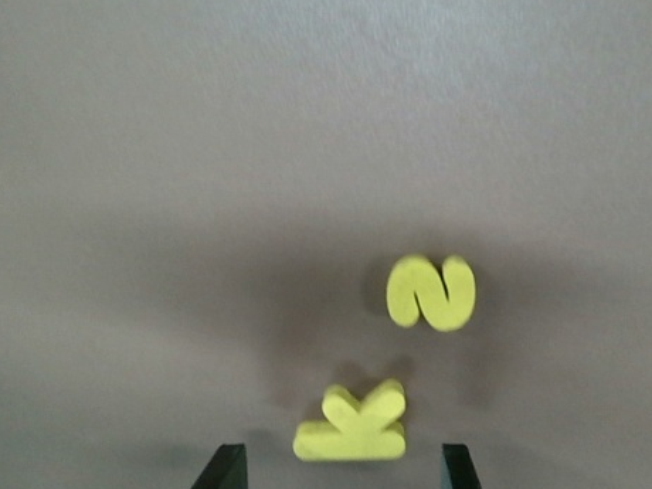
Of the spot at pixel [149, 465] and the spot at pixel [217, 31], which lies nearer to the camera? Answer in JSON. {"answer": "spot at pixel [217, 31]"}
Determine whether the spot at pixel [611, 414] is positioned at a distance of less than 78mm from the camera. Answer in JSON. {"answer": false}
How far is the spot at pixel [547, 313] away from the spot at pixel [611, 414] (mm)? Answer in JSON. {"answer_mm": 39}
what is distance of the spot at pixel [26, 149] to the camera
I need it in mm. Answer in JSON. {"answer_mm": 160}
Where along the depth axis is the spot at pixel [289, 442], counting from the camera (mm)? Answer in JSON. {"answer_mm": 170}
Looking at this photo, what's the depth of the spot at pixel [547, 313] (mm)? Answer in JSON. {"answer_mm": 155}
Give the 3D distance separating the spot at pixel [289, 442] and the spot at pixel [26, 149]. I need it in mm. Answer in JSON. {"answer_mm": 114}
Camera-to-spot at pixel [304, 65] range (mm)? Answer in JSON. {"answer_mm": 149}
